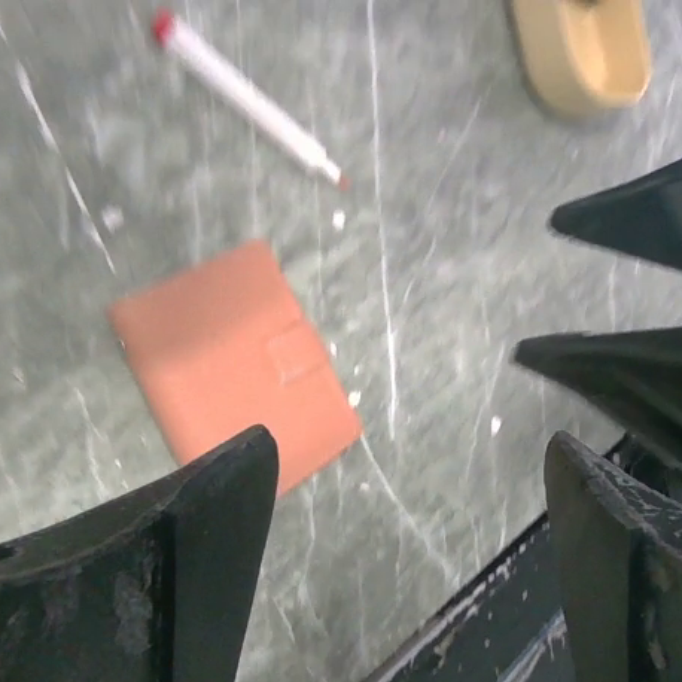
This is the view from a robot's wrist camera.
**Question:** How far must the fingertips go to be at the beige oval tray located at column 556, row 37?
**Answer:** 358 mm.

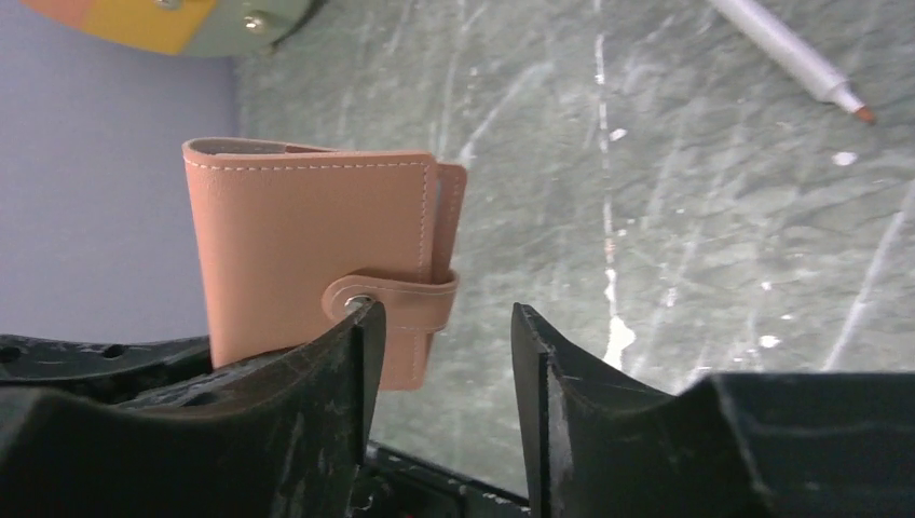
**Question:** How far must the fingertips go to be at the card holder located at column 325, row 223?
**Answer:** 47 mm.

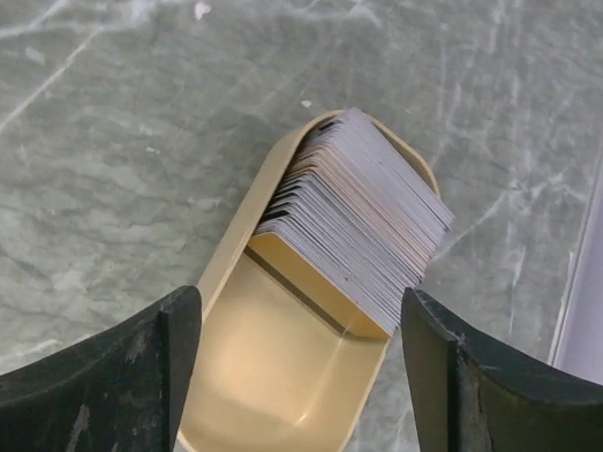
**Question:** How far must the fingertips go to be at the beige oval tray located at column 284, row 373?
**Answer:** 150 mm.

